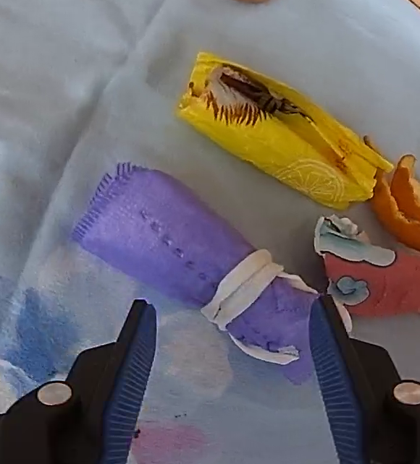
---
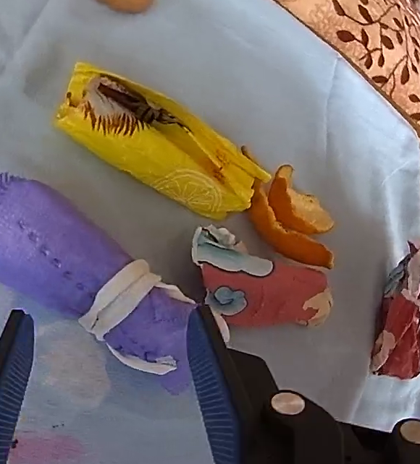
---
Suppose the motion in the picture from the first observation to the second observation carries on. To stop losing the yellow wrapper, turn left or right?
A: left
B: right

A

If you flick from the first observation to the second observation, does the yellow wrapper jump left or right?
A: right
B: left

B

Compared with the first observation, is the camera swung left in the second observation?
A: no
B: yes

A

